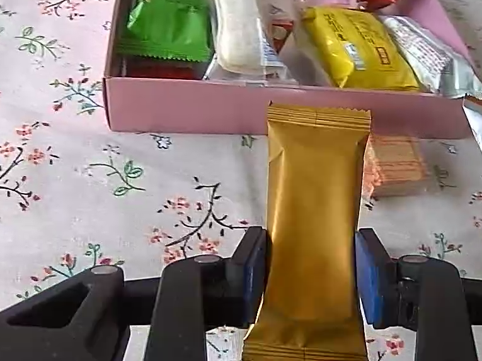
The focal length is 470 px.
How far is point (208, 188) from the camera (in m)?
0.249
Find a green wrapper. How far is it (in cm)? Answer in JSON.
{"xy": [169, 12], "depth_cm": 25.6}
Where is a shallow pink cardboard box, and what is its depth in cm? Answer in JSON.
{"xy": [188, 105], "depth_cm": 24.9}
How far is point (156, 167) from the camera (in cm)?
24.7
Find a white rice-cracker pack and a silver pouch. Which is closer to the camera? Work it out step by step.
White rice-cracker pack: pixel (237, 31), depth: about 25.2 cm
Silver pouch: pixel (430, 58), depth: about 29.4 cm
Compare the depths: 25.2 < 29.4
Answer: white rice-cracker pack
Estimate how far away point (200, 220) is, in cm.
23.5
